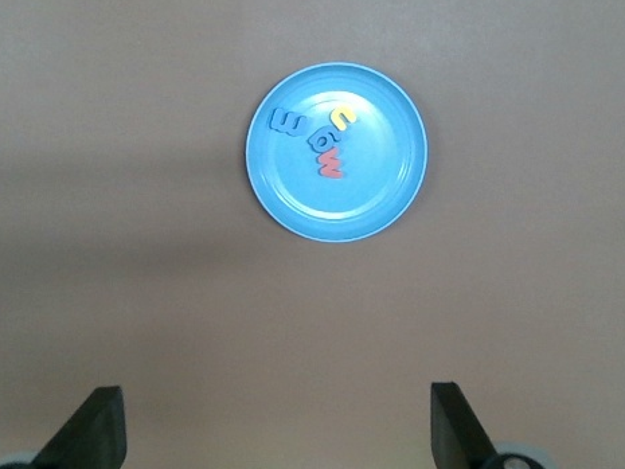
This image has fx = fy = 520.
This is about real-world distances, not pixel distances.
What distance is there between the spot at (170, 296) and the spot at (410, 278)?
Roughly 29.0 cm.
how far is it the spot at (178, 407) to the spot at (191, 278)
Straight line: 17.7 cm.
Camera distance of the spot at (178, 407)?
Roughly 67.5 cm from the viewpoint.
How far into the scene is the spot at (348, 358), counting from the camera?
The depth is 65.9 cm.
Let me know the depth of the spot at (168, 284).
Looks like 62.6 cm.
